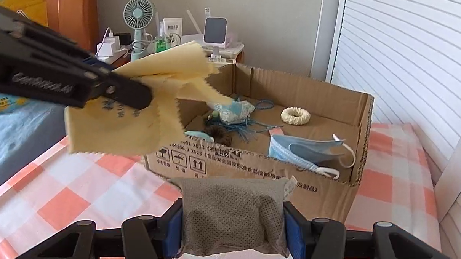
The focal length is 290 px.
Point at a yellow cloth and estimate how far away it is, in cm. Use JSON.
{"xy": [106, 125], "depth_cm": 18.9}
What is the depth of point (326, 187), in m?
0.246
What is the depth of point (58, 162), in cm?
36.3
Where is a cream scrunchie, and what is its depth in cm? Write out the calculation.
Pixel: (292, 115)
Edges: (280, 116), (310, 116)
Size in pixels = 310 - 280 = 30 px
Real size ~ 4.8 cm
Depth = focal length * real size / size in pixels = 290 * 4.8 / 30 = 46.4 cm
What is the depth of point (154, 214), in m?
0.306
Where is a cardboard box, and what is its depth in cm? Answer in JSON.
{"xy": [340, 112], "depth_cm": 45.9}
